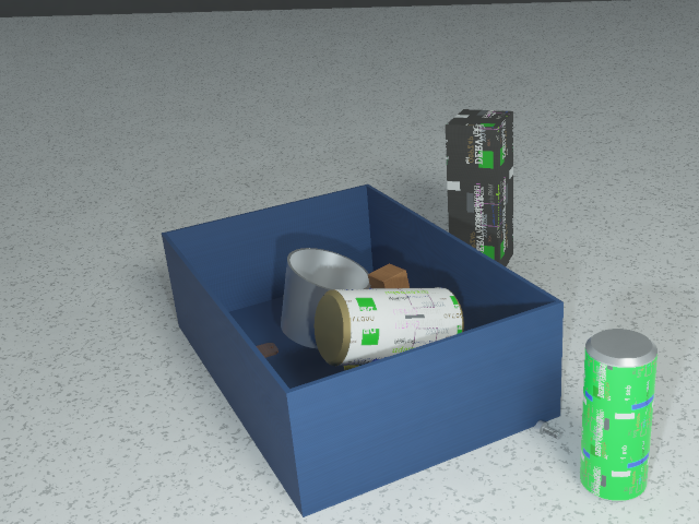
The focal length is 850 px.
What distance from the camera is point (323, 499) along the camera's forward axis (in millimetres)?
694

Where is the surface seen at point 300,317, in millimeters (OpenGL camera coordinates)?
(-48, -55, -850)

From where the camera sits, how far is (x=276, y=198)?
138.1 cm

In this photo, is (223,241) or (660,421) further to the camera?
(223,241)

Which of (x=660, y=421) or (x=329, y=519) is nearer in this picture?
(x=329, y=519)

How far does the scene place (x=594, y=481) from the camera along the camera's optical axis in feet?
2.21

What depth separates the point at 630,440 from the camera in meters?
0.65

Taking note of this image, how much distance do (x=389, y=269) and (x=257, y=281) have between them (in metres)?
0.23

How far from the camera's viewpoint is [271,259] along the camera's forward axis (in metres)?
1.02

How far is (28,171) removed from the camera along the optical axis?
1.62 metres

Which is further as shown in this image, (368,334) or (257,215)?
(257,215)

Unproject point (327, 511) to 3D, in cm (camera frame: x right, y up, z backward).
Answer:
(-1.8, -20.4, -69.6)

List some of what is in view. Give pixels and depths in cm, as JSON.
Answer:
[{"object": "cup", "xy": [309, 293], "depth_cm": 83.1}, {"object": "box", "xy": [482, 180], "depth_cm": 100.7}, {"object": "can", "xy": [382, 322], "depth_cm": 72.2}]

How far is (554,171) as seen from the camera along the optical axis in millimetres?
1390

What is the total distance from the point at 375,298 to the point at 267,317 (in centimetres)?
29.9

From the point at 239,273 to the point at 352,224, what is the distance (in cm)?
15.3

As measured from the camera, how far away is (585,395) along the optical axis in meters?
0.66

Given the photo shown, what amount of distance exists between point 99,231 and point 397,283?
0.63 metres
